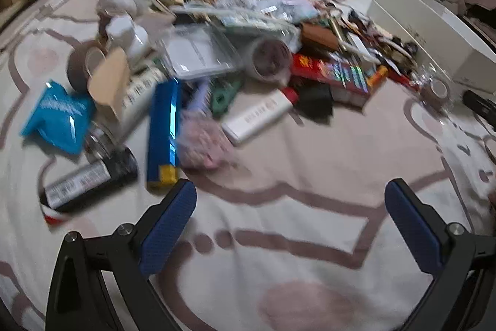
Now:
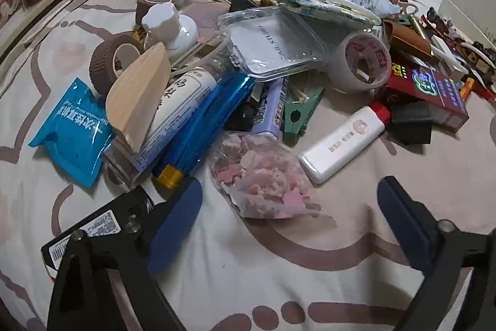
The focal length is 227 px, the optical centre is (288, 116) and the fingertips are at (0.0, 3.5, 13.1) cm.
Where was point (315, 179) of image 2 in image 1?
[234, 141]
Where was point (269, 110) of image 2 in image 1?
[200, 94]
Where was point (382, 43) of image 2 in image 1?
[287, 42]
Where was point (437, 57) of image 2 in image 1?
[349, 51]
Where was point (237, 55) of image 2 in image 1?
[168, 62]
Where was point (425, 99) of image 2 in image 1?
[328, 83]
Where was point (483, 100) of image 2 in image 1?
[398, 85]
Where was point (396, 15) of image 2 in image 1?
[315, 19]
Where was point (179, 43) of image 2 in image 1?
[135, 49]
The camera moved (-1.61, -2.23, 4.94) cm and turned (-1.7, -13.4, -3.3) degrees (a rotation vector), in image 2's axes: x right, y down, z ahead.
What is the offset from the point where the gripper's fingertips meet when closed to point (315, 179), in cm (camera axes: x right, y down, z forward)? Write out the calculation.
Same point in image 1: (234, 141)
Lens distortion: small
Corrected for the turn = (234, 141) rotated by (1.7, 13.4, 3.3) degrees = (287, 132)
Shift in y = 132 - 179 = -47 px
Pixels from centre = 132 - 116 = 16 px
Depth = (focal length * move down - pixels from centre * move ahead) / shift = (227 * (-2.23) - 16 * 4.94) / (-47) = (-506.21 - 79.04) / (-47) = -585.25 / (-47) = 12.5 cm
Right of the camera: about 1.5 cm
Down from the camera: about 3.6 cm
From the fingertips = (right, down, depth) - fingertips = (1.5, 3.6, 12.5) - (0.0, 3.5, 13.1) = (1.5, 0.1, -0.6) cm
Is that point where the fingertips would close? yes
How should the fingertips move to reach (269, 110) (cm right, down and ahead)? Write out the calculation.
Same point in image 1: (200, 94)
Lens distortion: small
Corrected for the turn = (200, 94) rotated by (1.7, 13.4, 3.3) degrees = (258, 85)
Shift in y = 85 - 110 = -25 px
Pixels from centre = 85 - 116 = -31 px
Depth = (focal length * move down - pixels from centre * move ahead) / shift = (227 * (-2.23) - (-31) * 4.94) / (-25) = (-506.21 - (-153.14)) / (-25) = -353.07 / (-25) = 14.1 cm
Right of the camera = (x - centre x) * depth / focal length = (269 - 288) * 14.1 / 227 = -1.2 cm
Down from the camera = (y - centre y) * depth / focal length = (110 - 116) * 14.1 / 227 = -0.4 cm
From the fingertips = (right, down, depth) - fingertips = (-1.2, -0.4, 14.1) - (0.0, 3.5, 13.1) = (-1.2, -3.9, 1.0) cm
Is that point where the fingertips would close? no
